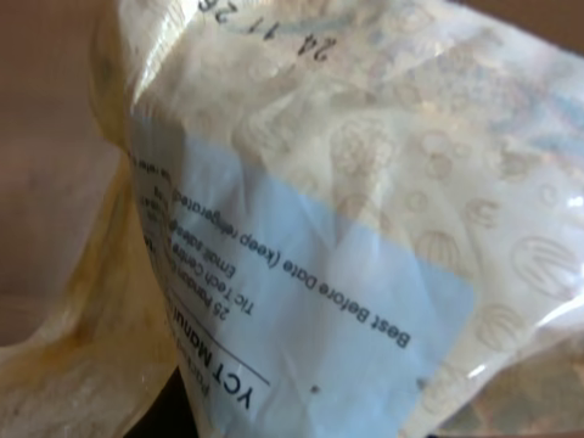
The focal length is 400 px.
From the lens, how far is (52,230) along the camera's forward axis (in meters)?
0.386

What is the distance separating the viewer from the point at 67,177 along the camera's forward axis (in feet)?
1.311

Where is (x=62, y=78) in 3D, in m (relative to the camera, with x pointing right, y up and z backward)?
(-0.250, 0.153, -0.410)

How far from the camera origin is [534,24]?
497mm

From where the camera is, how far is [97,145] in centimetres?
41.9

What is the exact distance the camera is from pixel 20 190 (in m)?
0.375

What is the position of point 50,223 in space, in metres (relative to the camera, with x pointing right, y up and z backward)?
(-0.248, -0.004, -0.385)

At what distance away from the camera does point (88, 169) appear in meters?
0.411

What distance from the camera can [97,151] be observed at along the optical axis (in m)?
0.418

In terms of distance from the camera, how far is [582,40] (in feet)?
1.711

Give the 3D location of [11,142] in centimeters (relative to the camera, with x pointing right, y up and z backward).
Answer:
(-28.5, 7.7, -37.7)

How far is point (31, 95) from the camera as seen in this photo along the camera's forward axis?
0.392 metres
